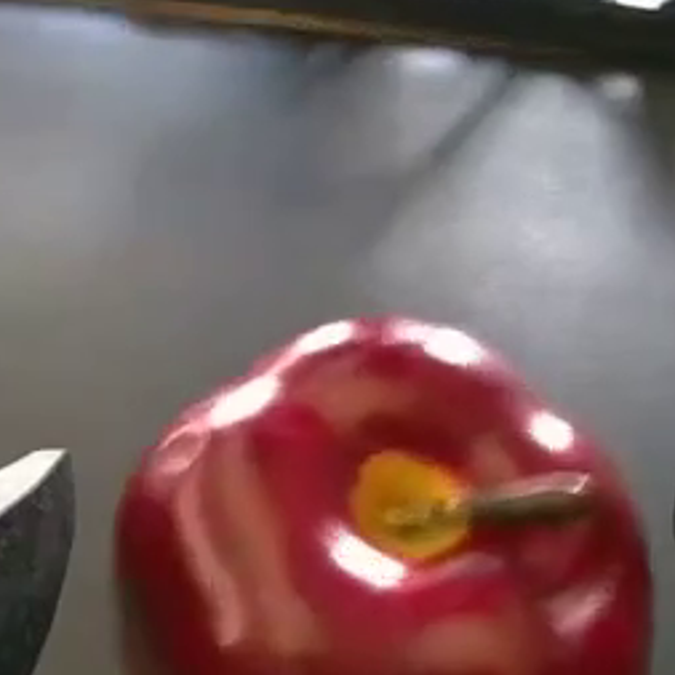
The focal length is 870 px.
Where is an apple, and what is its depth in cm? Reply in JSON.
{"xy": [388, 630], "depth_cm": 8.9}
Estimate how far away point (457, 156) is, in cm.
27.5
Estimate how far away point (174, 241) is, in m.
0.24
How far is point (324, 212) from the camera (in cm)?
25.1
